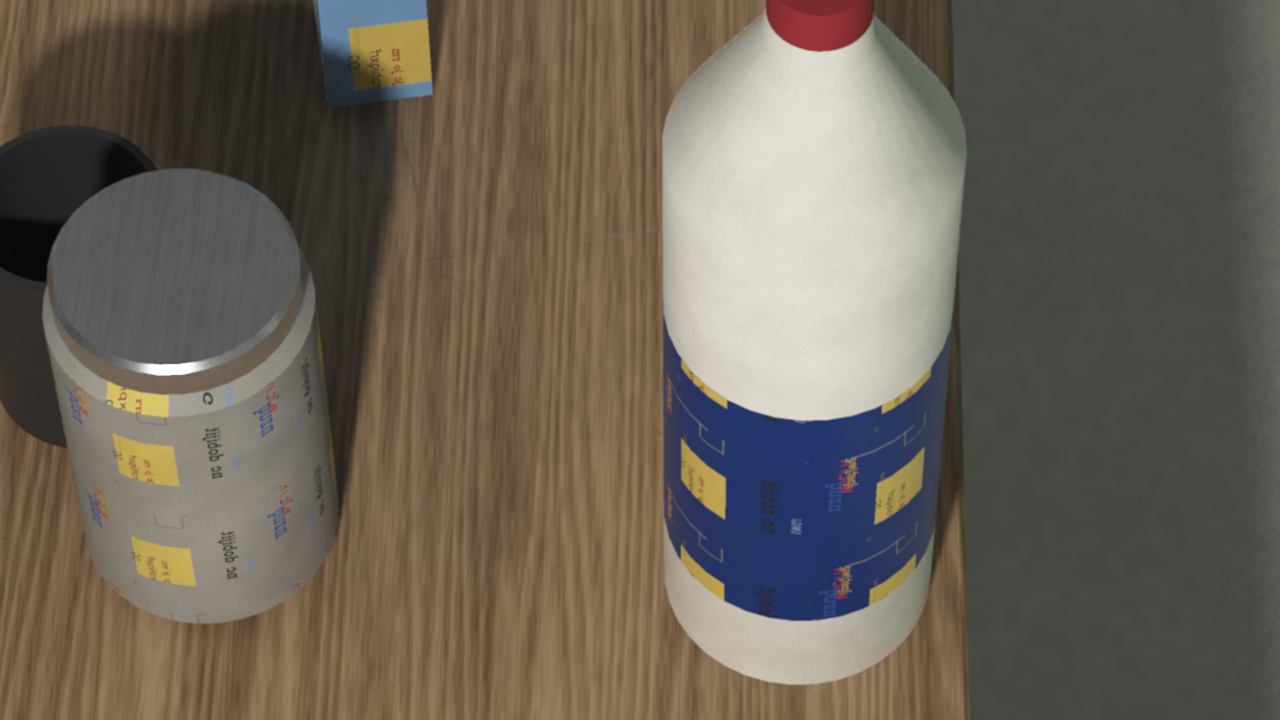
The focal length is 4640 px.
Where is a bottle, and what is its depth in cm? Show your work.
Pixel: (806, 340)
Edge pixels: (663, 342), (950, 342)
Span in pixels = 950 - 663 = 287 px
Real span ≈ 8.6 cm
Depth = focal length × real span / span in pixels = 4640 × 8.6 / 287 = 139.0 cm
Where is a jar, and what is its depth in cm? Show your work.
Pixel: (192, 394)
Edge pixels: (62, 417), (323, 374)
Span in pixels = √((323 - 62)² + (417 - 374)²) = 265 px
Real span ≈ 8.2 cm
Depth = focal length × real span / span in pixels = 4640 × 8.2 / 265 = 143.6 cm
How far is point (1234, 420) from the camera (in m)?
2.480
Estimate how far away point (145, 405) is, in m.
1.413
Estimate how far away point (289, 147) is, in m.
1.631
